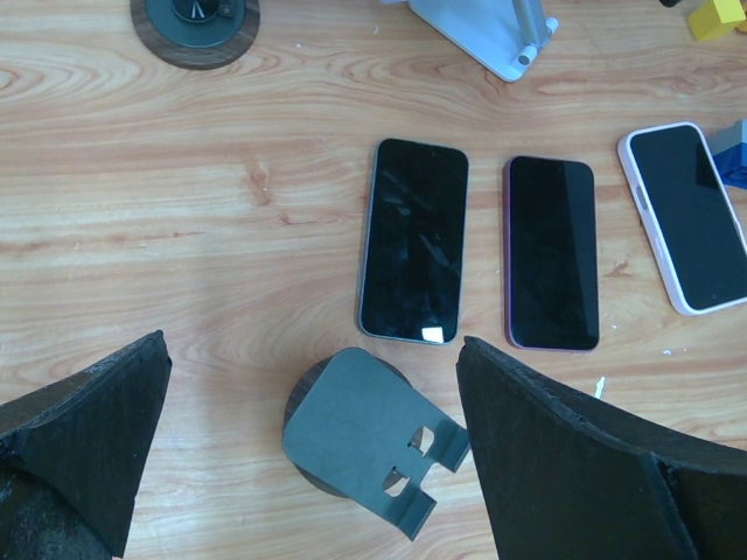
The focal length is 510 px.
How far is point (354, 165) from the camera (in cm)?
37.3
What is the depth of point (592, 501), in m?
0.08
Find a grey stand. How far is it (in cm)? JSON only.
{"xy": [362, 433], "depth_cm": 26.8}
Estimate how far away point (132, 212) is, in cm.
34.5
